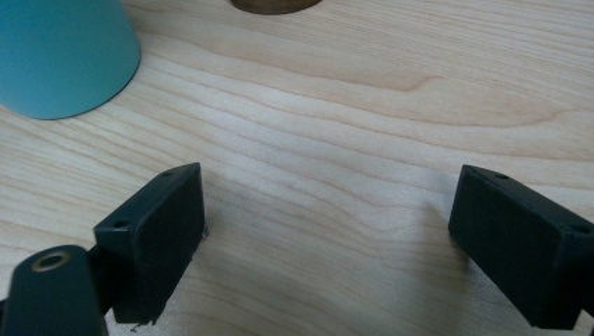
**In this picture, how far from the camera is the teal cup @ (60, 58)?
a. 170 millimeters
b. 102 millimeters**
b

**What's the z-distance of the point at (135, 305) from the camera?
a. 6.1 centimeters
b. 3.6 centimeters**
a

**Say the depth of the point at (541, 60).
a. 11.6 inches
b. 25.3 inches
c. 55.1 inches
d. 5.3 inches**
d

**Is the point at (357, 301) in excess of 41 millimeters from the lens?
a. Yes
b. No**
a

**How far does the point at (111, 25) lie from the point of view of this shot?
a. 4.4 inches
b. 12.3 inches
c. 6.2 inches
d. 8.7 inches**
a

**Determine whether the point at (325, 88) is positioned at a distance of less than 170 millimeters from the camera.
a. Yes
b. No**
a

